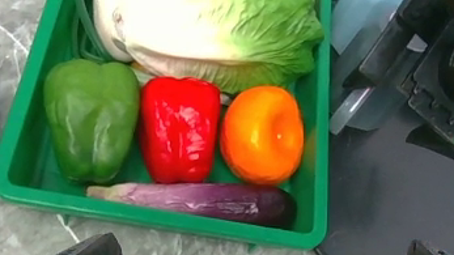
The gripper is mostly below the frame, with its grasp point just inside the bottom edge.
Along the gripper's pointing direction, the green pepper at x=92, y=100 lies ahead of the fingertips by 20.8 cm.
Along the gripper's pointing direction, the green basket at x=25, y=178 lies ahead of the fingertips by 16.4 cm.
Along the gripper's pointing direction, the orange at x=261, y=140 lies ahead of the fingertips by 21.3 cm.
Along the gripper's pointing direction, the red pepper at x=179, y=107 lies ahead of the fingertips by 22.1 cm.
